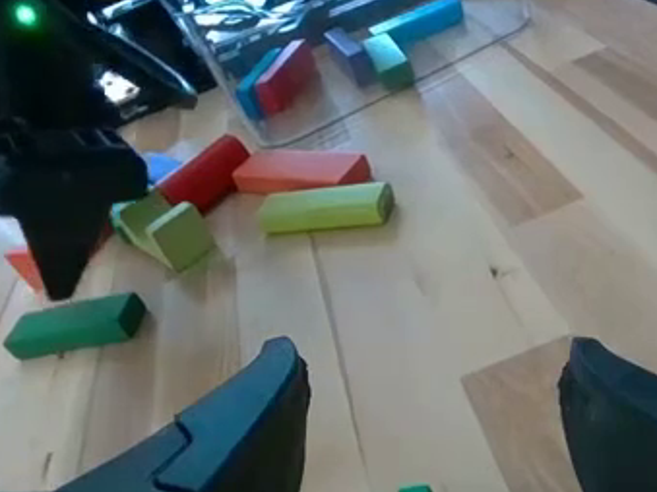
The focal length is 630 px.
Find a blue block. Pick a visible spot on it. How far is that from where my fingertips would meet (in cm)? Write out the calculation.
Where the fingertips would meet: at (432, 373), depth ≈ 11.0 cm
Blue block: at (438, 14), depth ≈ 43.9 cm
Ahead = object depth - fingertip depth = 43.9 - 11.0 = 32.9 cm
Right of the fingertips ≈ 3.5 cm
Down from the fingertips ≈ -19.4 cm
Straight-line distance = √(ahead² + right² + down²) = √(32.9² + 3.5² + (-19.4)²) = 38.4 cm
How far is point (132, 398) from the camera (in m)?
0.291
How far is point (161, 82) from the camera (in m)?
0.299
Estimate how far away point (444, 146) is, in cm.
37.3
